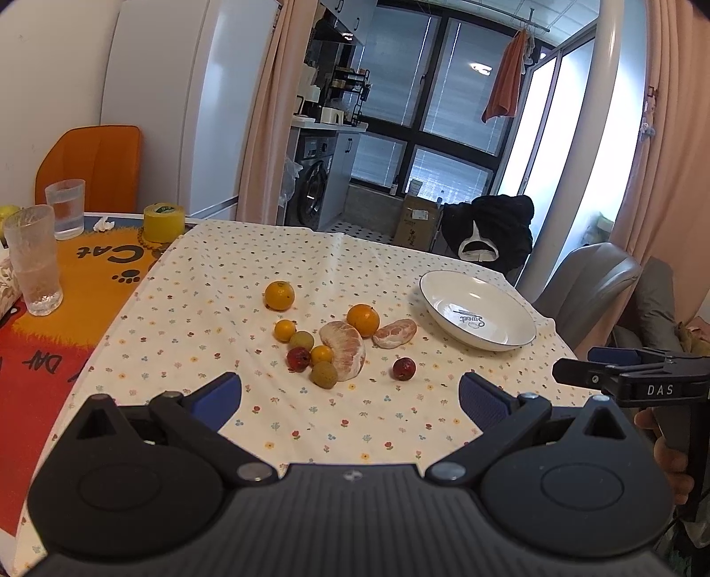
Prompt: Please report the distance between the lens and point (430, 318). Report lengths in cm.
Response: Roughly 49.8cm.

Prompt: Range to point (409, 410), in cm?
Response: About 33.1cm.

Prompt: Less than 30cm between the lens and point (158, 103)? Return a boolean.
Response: false

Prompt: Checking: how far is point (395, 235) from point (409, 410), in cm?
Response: Straight line: 253.9cm.

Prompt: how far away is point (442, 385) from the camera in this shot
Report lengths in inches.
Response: Depth: 14.5in.

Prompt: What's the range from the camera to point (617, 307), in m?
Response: About 1.098m.

